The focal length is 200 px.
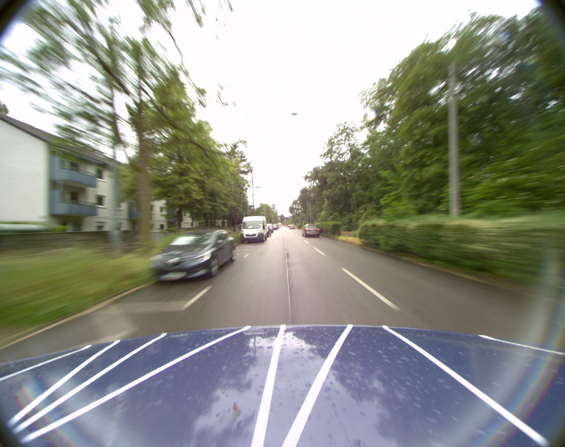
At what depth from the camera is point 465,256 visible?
5.57 m

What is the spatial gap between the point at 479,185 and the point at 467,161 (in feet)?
5.36

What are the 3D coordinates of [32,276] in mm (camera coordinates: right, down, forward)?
(-5272, 1069, 4168)

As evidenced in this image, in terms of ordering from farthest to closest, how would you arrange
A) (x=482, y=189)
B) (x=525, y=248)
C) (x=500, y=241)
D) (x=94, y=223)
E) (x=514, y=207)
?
(x=94, y=223)
(x=482, y=189)
(x=514, y=207)
(x=500, y=241)
(x=525, y=248)

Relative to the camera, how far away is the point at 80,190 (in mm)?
18780

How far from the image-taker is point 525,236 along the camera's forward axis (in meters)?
4.16

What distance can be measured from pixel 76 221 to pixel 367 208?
103 feet

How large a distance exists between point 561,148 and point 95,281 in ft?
59.0

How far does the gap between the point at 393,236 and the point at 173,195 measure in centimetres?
1448

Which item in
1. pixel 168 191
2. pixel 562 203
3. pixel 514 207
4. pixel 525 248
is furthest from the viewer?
pixel 168 191

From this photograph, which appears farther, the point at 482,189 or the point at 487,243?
the point at 482,189

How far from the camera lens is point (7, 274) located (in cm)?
411

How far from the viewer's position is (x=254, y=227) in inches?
709

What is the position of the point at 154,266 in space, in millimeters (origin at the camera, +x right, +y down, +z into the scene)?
(-3675, 1154, 5668)

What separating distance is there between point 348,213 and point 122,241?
3176 cm

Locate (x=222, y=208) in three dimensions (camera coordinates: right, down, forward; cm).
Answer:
(-724, -199, 2346)

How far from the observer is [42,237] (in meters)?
6.89

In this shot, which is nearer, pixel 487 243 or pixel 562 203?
pixel 487 243

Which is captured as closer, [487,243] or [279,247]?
[487,243]

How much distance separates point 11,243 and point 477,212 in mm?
19003

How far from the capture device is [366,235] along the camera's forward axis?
1216cm

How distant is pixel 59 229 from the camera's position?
1524 cm

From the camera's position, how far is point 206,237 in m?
7.06
